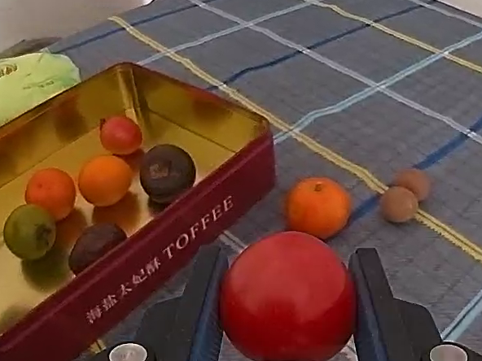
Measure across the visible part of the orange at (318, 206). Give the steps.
Actual size ≈ 4.1 cm
Opposite edges: (286, 197), (348, 216)
Size in pixels = √((348 - 286)² + (216 - 197)²) = 65 px
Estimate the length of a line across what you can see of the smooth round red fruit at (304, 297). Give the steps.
Actual size ≈ 3.0 cm
Opposite edges: (220, 296), (355, 298)
Size in pixels = √((355 - 220)² + (298 - 296)²) = 135 px
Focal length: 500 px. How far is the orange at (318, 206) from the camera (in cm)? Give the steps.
Depth = focal length × actual size / size in pixels = 500 × 4.1 / 65 = 31.5 cm
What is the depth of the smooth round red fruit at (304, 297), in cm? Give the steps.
Depth = focal length × actual size / size in pixels = 500 × 3.0 / 135 = 11.1 cm
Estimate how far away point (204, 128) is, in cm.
40.4
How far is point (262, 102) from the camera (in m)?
0.455
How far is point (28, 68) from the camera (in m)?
0.405
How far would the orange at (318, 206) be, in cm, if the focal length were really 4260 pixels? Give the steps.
Depth = focal length × actual size / size in pixels = 4260 × 4.1 / 65 = 268.7 cm
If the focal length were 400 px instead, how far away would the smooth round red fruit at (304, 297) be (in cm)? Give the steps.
Depth = focal length × actual size / size in pixels = 400 × 3.0 / 135 = 8.9 cm
